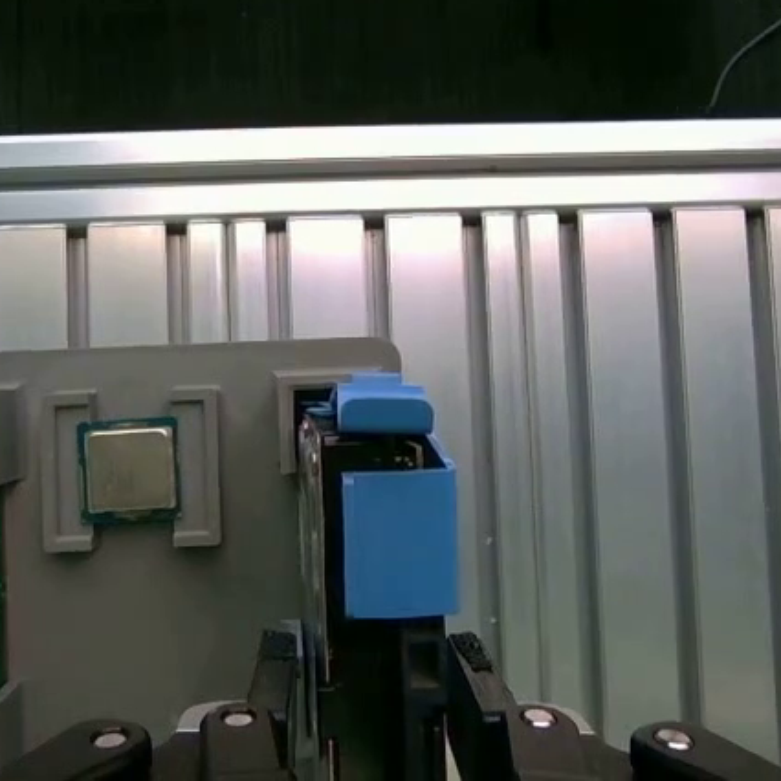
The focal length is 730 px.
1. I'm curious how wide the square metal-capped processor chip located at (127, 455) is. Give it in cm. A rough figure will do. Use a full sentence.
For the square metal-capped processor chip located at (127, 455), the width is 3 centimeters.
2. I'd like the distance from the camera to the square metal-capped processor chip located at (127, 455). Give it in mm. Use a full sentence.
The z-distance from the camera to the square metal-capped processor chip located at (127, 455) is 264 millimeters.
